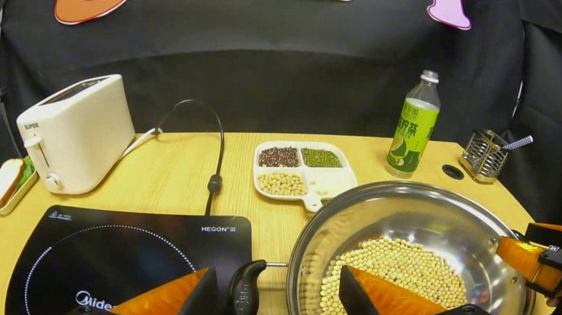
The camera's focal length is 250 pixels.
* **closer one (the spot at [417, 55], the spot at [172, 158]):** The spot at [172, 158]
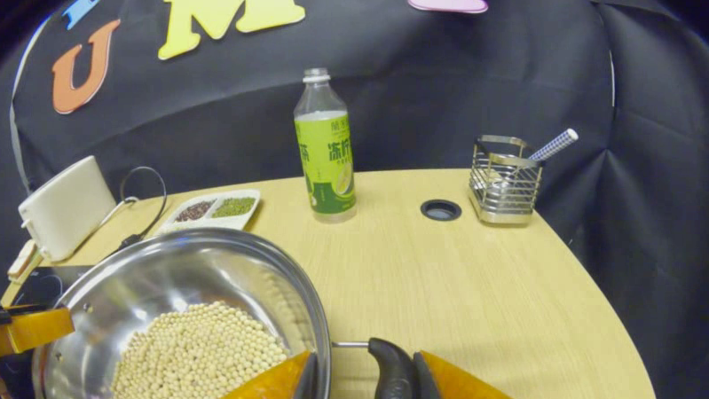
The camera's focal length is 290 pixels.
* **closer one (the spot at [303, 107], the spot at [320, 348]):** The spot at [320, 348]
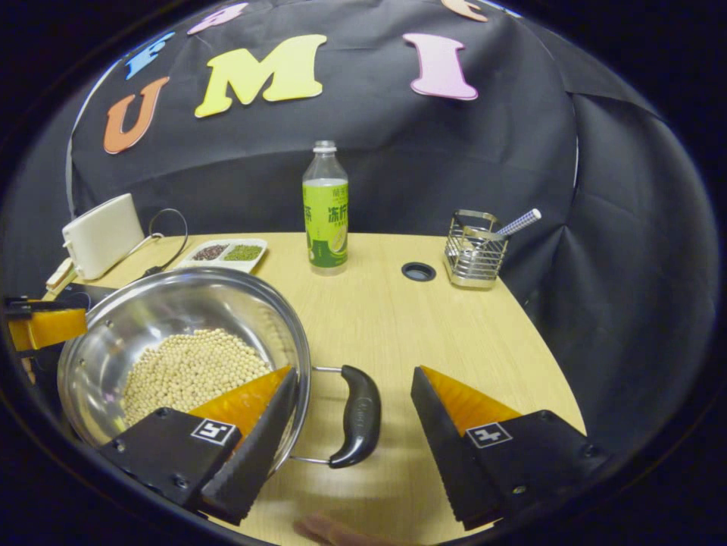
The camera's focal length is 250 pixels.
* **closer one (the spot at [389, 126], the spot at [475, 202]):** The spot at [389, 126]
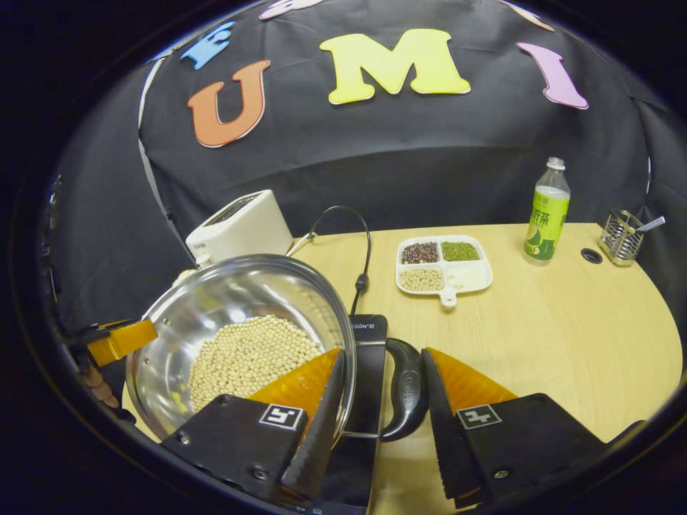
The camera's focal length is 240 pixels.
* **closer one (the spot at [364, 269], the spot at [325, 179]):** The spot at [364, 269]
